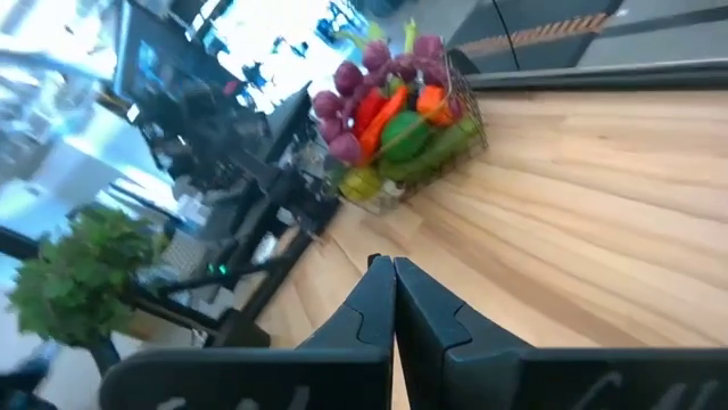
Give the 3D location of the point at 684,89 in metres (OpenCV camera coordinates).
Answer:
(0.337, -0.124, 0.381)

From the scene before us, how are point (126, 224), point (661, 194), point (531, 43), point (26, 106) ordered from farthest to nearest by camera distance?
point (26, 106), point (531, 43), point (126, 224), point (661, 194)

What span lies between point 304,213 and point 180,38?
24.30 inches

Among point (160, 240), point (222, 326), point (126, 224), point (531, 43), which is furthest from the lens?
point (531, 43)

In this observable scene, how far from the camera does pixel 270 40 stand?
4169 mm

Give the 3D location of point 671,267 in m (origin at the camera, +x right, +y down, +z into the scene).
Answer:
(0.260, 0.049, 0.305)

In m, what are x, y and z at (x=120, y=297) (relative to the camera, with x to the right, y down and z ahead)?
(-0.397, 0.147, 0.599)

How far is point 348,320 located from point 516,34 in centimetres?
273.0

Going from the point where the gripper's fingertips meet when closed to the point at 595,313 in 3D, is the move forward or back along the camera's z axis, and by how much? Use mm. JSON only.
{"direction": "forward", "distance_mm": 220}

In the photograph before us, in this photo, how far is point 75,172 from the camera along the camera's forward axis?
3955 mm

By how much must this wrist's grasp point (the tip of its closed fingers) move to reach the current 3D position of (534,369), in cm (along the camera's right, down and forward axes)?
(0.6, -0.3, -7.4)

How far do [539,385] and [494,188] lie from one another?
19.99 inches

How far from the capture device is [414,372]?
79 millimetres

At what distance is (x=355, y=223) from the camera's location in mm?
763

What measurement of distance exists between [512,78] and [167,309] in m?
0.755

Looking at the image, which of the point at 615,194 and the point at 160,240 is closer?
the point at 615,194

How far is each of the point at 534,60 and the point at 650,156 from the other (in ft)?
6.410

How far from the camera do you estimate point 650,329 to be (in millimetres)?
293

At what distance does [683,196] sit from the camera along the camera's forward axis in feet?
1.077

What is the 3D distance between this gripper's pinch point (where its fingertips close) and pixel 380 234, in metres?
0.561

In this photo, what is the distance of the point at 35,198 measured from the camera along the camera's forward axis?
3.812 meters

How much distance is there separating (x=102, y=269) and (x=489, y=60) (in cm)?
249.0

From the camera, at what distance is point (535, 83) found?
54.9cm

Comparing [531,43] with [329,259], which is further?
[531,43]

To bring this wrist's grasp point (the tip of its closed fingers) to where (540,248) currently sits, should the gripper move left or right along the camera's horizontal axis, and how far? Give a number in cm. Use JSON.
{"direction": "right", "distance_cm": 18.8}

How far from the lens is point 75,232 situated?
54.5 centimetres
